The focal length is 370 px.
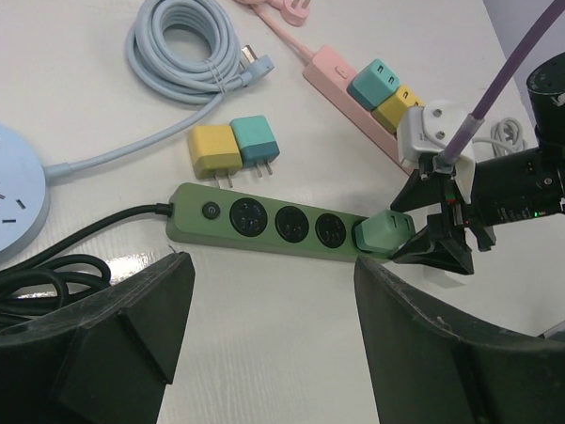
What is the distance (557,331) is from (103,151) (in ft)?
2.240

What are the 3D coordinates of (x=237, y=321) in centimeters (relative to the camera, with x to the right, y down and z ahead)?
(-4.1, 9.9, 33.1)

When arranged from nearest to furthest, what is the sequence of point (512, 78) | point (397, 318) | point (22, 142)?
point (397, 318)
point (22, 142)
point (512, 78)

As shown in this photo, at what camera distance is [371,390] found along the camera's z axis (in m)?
0.375

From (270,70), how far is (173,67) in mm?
107

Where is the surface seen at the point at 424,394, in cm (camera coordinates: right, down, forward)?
(2.8, 3.6, 7.2)

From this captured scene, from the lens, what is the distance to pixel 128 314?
0.290 feet

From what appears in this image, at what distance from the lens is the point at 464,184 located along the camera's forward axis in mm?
277

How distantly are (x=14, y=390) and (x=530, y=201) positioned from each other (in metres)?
0.330

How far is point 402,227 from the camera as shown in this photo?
357 mm

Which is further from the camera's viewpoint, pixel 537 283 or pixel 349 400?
pixel 537 283

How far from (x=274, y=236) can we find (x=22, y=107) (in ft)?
0.773

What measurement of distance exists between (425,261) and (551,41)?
0.642m

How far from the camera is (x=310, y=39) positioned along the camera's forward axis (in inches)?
19.23

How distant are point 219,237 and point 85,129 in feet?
0.488

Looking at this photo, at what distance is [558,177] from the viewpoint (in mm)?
270

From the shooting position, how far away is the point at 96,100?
329mm

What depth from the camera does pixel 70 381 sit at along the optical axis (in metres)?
0.065

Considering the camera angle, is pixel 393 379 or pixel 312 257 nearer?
pixel 393 379

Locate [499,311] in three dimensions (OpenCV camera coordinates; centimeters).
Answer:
(30.7, 14.1, 51.2)

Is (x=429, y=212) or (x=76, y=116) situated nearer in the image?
(x=76, y=116)

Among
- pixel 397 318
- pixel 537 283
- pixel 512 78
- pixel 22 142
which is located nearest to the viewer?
pixel 397 318

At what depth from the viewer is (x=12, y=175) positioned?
257mm
